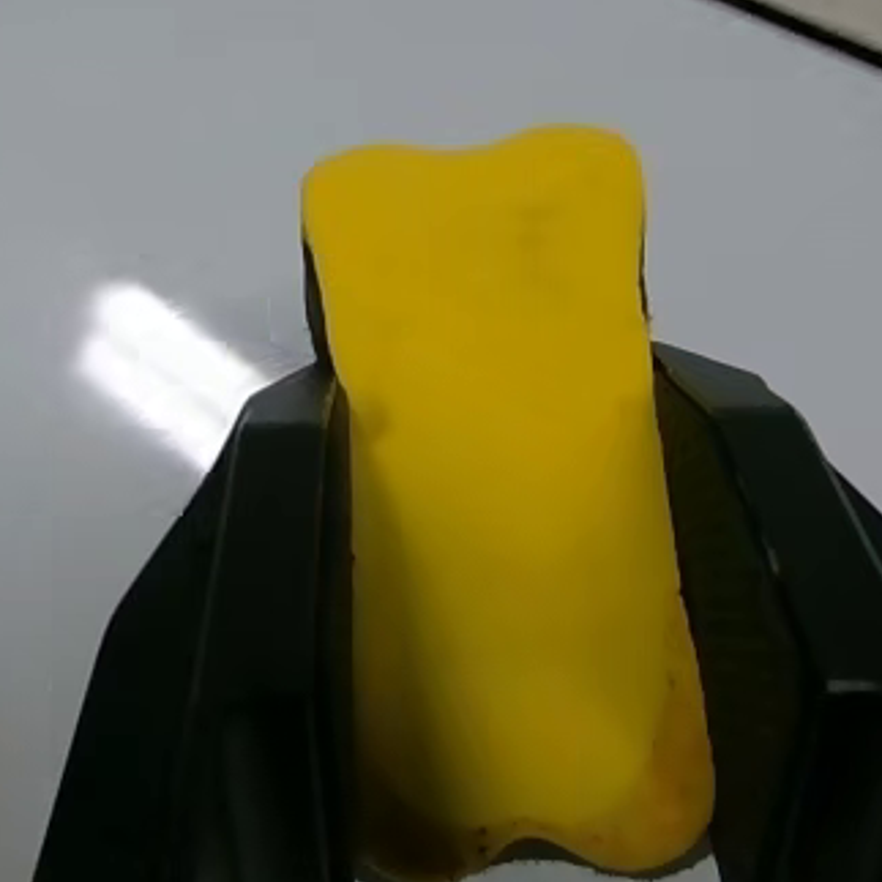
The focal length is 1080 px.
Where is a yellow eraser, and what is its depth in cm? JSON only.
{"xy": [525, 673], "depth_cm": 8.3}
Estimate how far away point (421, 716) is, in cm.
8.4
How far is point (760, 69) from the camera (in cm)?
18.9
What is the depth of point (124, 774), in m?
0.06
